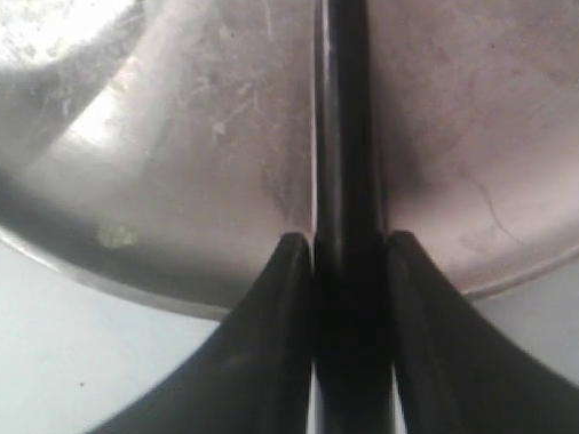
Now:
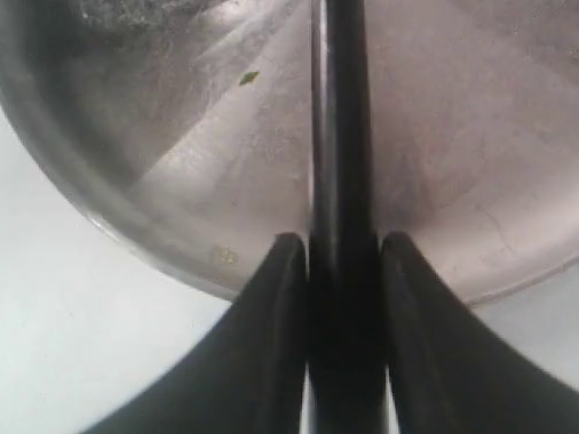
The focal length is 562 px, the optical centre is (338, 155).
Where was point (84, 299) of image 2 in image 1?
out of view
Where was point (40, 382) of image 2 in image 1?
out of view
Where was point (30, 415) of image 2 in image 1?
out of view
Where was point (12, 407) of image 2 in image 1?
out of view
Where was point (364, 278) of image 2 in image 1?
on the gripper
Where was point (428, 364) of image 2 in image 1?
on the gripper
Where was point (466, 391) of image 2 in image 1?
on the gripper
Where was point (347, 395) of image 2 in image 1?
on the gripper
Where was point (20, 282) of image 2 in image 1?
out of view
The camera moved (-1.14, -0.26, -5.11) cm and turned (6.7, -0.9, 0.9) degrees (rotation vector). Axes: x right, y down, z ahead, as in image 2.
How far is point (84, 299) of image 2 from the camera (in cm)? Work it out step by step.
Match in image 1: out of view, so can't triangulate
Depth ≈ 20.8 cm
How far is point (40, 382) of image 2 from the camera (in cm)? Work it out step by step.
Match in image 1: out of view, so can't triangulate
Depth ≈ 20.6 cm
